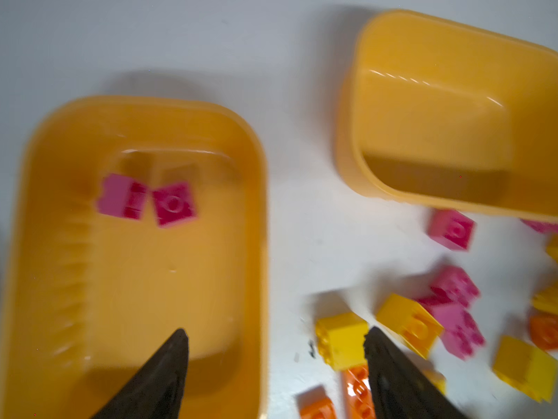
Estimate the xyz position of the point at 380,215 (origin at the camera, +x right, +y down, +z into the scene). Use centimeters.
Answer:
(11.1, 0.5, 26.0)

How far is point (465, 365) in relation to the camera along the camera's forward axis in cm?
25.8

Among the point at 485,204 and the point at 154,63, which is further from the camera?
the point at 485,204

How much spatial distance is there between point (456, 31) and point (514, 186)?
17.9 centimetres

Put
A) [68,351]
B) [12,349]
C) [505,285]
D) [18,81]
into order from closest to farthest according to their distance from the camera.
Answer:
[12,349]
[68,351]
[18,81]
[505,285]

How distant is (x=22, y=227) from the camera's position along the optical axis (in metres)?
0.148

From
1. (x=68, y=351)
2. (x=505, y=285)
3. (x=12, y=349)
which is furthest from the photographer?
(x=505, y=285)

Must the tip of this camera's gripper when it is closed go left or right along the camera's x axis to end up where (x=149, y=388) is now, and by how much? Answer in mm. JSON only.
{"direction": "left", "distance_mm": 35}

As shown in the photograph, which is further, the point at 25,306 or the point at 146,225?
the point at 146,225

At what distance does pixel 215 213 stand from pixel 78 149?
0.117m

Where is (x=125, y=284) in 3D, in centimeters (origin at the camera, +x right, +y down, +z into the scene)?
(-13.8, 6.3, 21.0)

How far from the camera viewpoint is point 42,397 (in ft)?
0.528

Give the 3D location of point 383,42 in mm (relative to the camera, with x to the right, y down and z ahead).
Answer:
(102, -154, 229)

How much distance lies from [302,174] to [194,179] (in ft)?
0.358

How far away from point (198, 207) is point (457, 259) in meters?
0.287

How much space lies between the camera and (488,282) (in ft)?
0.894

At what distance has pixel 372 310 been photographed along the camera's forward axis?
0.816 feet

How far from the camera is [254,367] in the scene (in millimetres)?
182

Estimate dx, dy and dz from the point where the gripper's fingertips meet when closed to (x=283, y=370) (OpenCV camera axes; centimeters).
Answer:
(0.6, 9.4, 13.3)

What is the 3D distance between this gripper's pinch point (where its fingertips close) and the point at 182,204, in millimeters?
145

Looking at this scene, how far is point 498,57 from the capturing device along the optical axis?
0.792ft

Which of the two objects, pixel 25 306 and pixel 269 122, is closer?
pixel 25 306

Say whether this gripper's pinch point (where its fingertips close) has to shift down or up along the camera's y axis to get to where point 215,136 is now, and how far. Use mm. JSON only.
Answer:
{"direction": "up", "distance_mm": 111}

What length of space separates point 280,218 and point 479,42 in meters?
0.251

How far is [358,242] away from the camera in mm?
253

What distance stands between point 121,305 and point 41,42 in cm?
24.9

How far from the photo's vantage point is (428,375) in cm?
24.0
